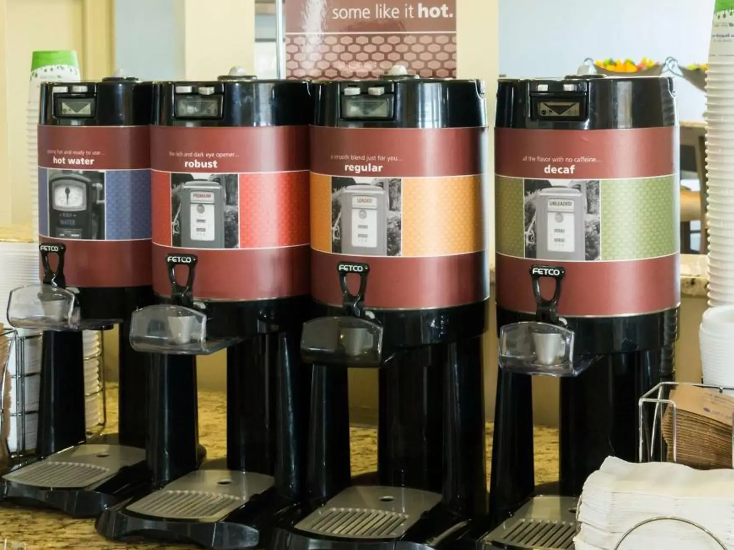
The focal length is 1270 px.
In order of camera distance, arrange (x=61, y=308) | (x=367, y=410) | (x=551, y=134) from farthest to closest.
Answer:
(x=367, y=410) → (x=61, y=308) → (x=551, y=134)

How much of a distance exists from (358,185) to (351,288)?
0.36 feet

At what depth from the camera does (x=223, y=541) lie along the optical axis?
1.39 meters

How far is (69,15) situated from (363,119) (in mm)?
9850

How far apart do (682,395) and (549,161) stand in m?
0.28

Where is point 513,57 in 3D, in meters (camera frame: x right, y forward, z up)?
(1.34, 11.68, 2.00)

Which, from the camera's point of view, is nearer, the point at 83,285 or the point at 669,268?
the point at 669,268

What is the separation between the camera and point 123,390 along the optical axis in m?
1.79

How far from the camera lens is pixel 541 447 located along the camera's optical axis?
5.94 ft

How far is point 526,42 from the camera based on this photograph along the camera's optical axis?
11587 mm

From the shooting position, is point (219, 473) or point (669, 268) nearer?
point (669, 268)

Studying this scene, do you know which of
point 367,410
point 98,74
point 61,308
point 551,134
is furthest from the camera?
point 98,74

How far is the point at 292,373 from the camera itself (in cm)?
149

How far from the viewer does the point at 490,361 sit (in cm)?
194

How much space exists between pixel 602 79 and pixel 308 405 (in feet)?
1.68

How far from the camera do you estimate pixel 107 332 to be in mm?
2355

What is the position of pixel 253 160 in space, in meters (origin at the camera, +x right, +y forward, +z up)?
(-0.12, 1.42, 0.13)

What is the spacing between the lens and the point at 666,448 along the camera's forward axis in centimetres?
127

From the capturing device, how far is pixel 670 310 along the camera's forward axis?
1.36 meters

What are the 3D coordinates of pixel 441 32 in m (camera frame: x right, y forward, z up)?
(0.10, 1.72, 0.33)

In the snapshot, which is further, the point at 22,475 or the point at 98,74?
the point at 98,74

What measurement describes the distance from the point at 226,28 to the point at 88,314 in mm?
1718

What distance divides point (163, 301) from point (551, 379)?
2.25 ft
